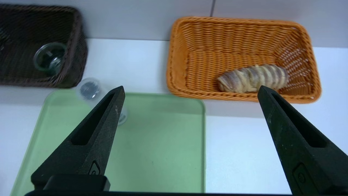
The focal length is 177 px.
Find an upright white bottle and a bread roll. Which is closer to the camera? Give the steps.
Upright white bottle: pixel (89, 90), depth ≈ 27.1 cm
Bread roll: pixel (252, 77), depth ≈ 37.3 cm
Compare the depths: 27.1 < 37.3
Answer: upright white bottle
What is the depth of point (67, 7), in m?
0.398
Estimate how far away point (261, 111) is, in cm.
40.6
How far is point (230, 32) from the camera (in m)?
0.420
